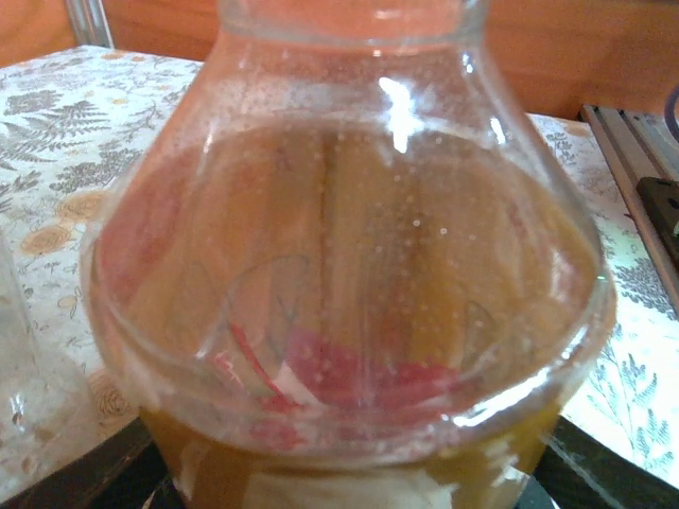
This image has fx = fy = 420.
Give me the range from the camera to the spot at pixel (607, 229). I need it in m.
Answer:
Estimated at 0.31 meters.
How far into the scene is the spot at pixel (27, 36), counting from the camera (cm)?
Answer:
Its depth is about 57 centimeters.
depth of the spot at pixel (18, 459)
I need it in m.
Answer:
It's about 0.16 meters away.
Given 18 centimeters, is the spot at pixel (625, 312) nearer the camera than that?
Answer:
no
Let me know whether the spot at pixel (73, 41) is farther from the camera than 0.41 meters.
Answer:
yes
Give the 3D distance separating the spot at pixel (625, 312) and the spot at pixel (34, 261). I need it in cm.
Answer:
Best guess: 35 centimeters.
